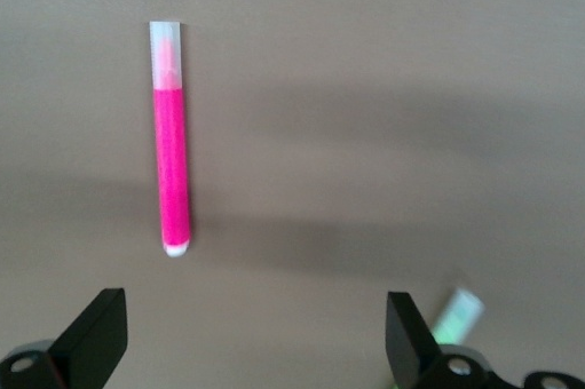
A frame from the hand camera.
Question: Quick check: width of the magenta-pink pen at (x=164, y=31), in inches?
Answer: 0.6 in wide.

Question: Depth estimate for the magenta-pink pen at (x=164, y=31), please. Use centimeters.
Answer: Its depth is about 23.2 cm.

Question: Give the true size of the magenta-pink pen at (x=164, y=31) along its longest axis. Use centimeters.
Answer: Around 13.3 cm, longest side.

